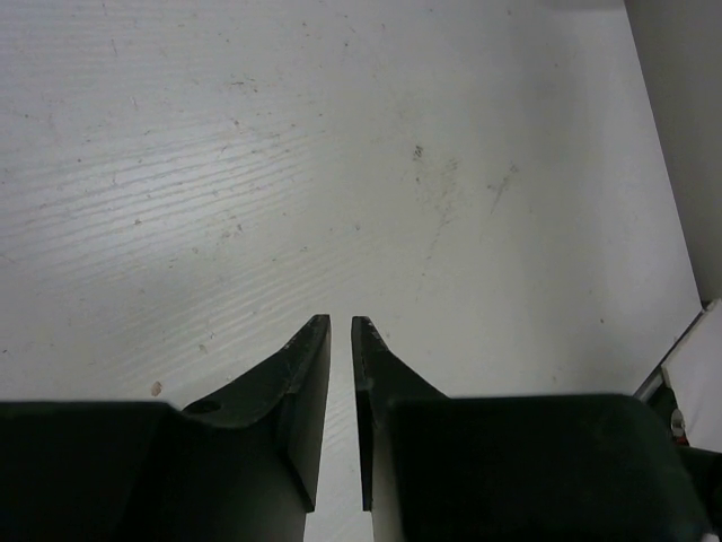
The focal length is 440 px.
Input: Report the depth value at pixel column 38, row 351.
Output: approximately 6.3 inches
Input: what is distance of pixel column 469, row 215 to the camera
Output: approximately 11.9 inches
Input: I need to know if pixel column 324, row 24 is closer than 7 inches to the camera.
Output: no
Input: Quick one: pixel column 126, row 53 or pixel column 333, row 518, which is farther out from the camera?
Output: pixel column 333, row 518
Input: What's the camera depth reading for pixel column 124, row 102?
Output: approximately 7.2 inches
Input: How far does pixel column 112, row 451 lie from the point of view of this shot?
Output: approximately 1.2 inches
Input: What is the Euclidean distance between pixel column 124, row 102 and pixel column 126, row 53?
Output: approximately 0.9 inches
